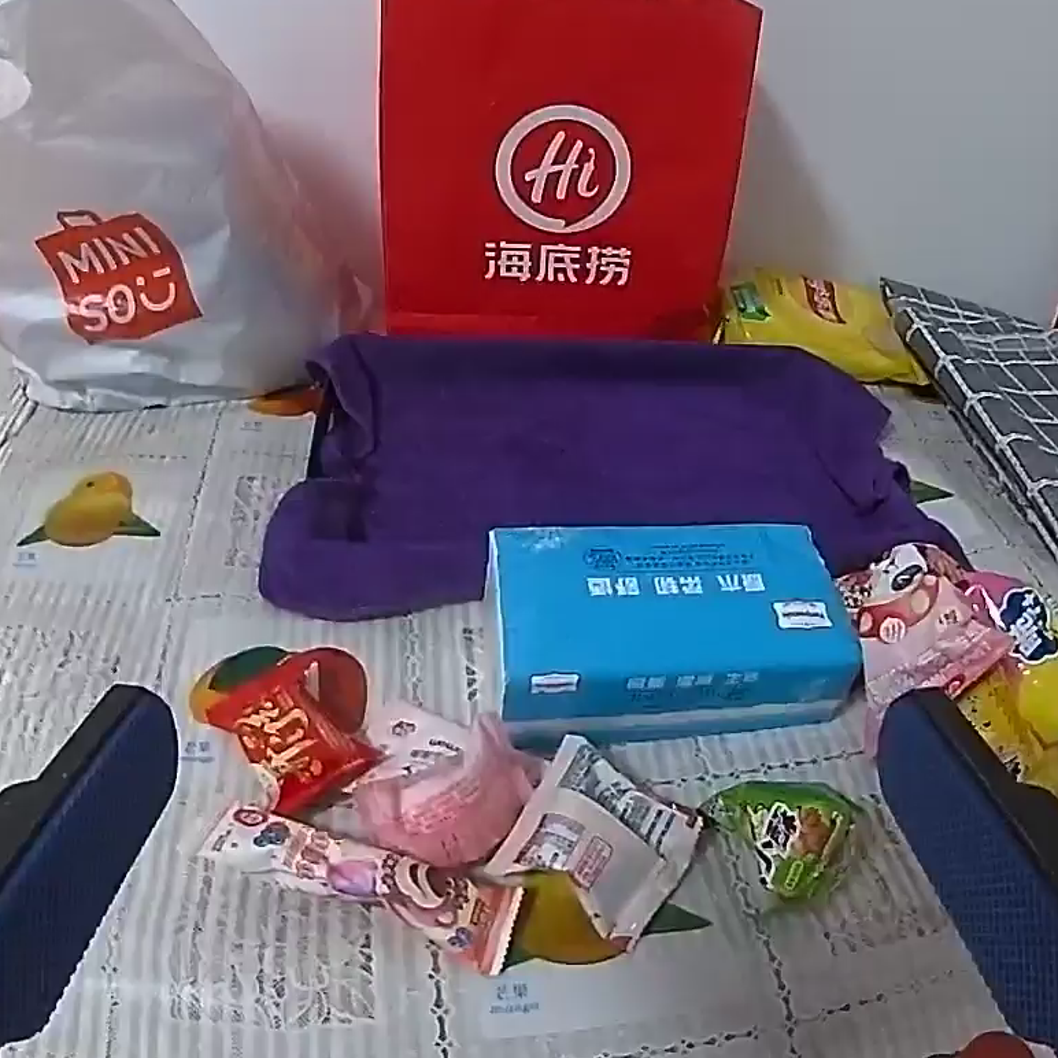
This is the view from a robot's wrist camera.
How far would I have to move to get from the white plastic bag seen at column 114, row 203 to the blue tissue pack seen at column 624, row 629 in a straight line? Answer in cm. Just the number. -> 36
Please check if the blue tissue pack seen at column 624, row 629's width goes beyond 20 centimetres. Answer yes or no. -> no
depth of the blue tissue pack seen at column 624, row 629
Answer in cm. Just the number. -> 34
